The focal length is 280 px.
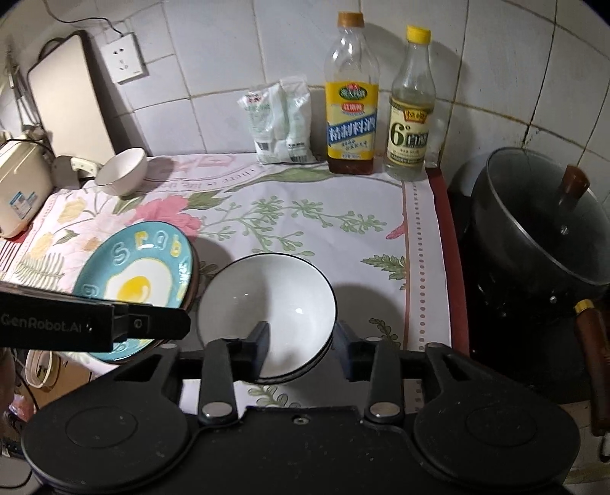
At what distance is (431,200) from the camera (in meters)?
0.40

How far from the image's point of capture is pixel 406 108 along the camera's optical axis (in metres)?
0.33

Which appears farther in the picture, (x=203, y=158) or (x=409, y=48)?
(x=203, y=158)

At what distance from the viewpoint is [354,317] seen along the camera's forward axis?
309 millimetres

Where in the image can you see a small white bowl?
(122, 177)

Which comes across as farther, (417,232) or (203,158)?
(203,158)

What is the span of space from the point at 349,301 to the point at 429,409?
10.52 inches

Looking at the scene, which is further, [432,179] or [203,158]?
[203,158]

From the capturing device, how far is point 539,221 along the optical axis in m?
0.34

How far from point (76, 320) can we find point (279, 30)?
0.44 m

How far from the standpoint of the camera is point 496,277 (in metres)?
0.29

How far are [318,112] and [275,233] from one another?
0.714 ft

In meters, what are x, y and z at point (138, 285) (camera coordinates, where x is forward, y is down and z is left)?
(0.330, 0.028, 0.214)

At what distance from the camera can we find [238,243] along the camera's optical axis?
38.4 cm

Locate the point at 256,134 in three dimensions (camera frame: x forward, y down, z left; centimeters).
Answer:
(43.0, -21.4, 7.2)

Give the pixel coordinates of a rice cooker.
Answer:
(21, 190)

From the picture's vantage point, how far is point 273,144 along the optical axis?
439 mm

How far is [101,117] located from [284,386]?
609 millimetres

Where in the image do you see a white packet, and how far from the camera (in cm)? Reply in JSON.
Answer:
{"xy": [282, 122], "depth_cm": 41.6}

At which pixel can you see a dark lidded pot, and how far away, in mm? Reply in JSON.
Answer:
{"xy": [541, 236], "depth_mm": 347}

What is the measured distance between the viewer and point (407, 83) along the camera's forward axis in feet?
1.03
